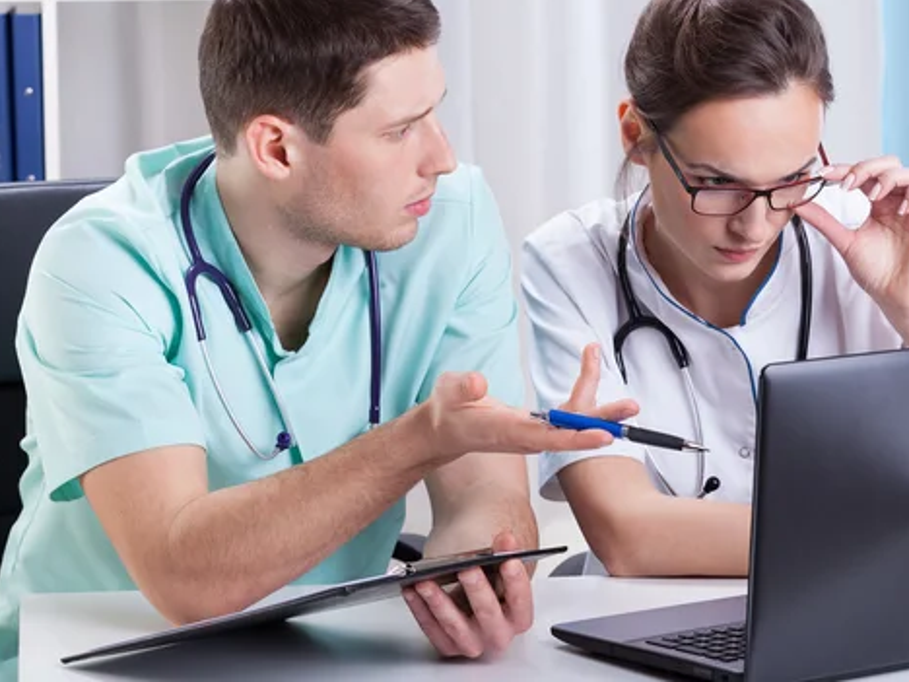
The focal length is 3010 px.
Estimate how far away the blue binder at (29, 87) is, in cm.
462.8
